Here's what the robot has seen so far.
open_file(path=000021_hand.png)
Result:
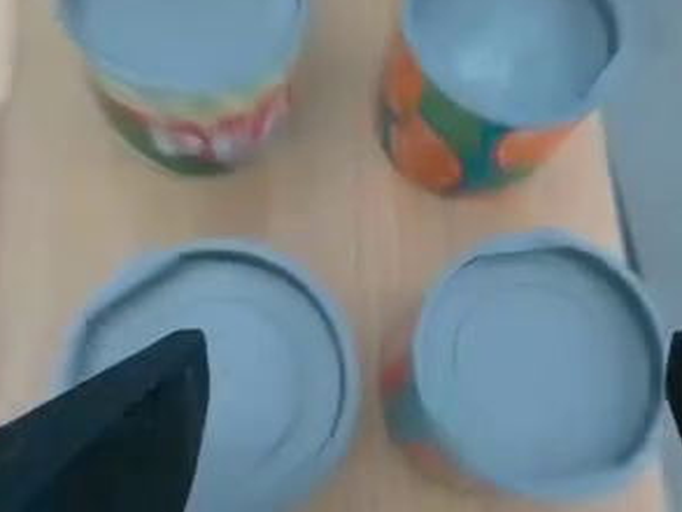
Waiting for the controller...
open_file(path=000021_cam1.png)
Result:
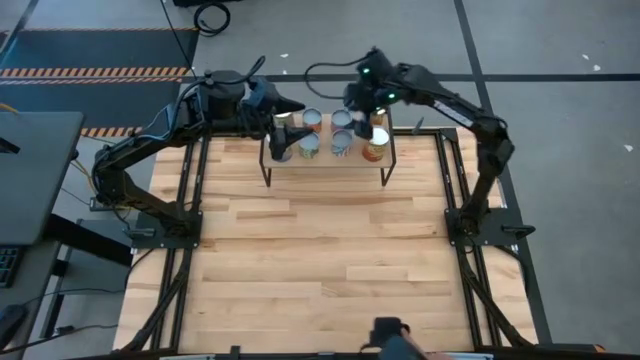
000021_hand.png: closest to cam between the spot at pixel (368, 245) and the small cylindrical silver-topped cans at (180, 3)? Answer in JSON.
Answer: {"value": "small cylindrical silver-topped cans at (180, 3)"}
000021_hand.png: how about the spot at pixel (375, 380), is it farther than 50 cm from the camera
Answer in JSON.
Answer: {"value": false}
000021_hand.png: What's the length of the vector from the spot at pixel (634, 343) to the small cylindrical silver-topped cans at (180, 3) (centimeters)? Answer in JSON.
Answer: {"value_cm": 14.2}
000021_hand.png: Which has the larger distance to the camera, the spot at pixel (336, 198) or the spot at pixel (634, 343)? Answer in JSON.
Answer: {"value": "spot at pixel (336, 198)"}
